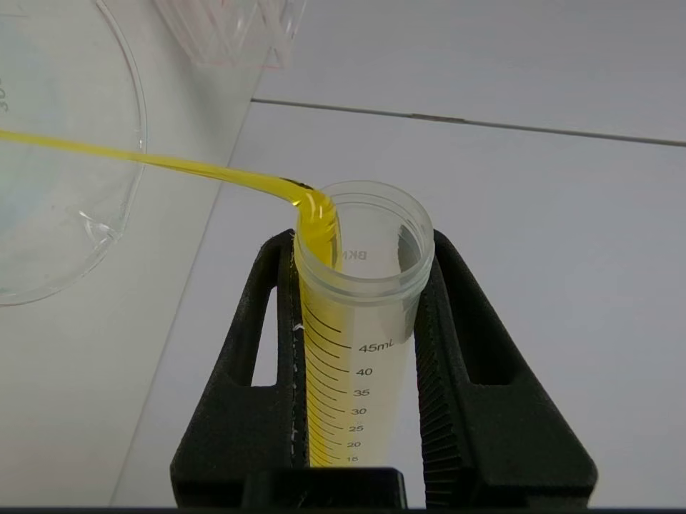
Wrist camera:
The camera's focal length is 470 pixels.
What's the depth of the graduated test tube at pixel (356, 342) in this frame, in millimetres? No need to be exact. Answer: I'd say 151 mm.
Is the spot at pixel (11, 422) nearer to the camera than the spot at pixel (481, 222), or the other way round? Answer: That would be the spot at pixel (11, 422).
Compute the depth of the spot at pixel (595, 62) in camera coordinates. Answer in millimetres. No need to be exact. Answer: Approximately 402 mm.
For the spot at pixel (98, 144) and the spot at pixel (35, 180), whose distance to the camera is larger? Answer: Probably the spot at pixel (98, 144).
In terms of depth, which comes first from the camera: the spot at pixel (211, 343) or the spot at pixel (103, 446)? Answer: That's the spot at pixel (103, 446).
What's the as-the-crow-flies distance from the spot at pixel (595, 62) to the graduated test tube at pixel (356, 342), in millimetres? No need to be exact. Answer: Around 377 mm.
